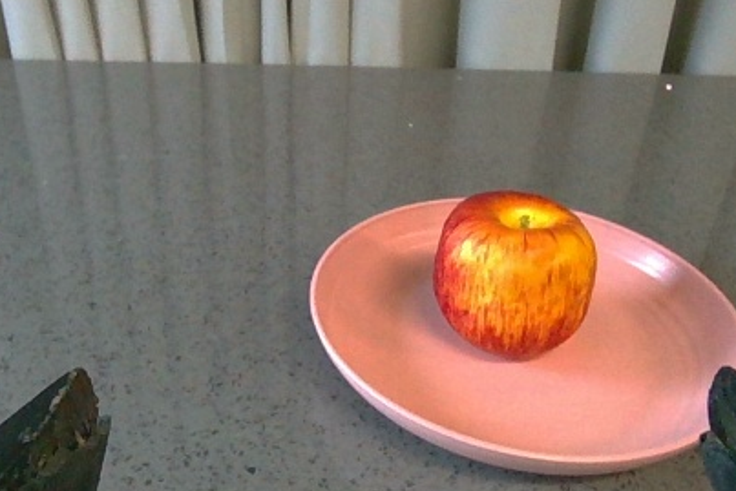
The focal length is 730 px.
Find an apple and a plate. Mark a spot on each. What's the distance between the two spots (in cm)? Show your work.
Apple: pixel (515, 274), depth ≈ 30.1 cm
Plate: pixel (618, 409), depth ≈ 30.9 cm
Gap in the image plane ≈ 7.4 cm
Depth gap = 30.9 - 30.1 = 0.8 cm
Distance = √(gap in the image plane² + depth gap²) = √(7.4² + 0.8²) = 7.4 cm
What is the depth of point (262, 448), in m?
0.29
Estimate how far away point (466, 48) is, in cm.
74.3
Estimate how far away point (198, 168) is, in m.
0.52
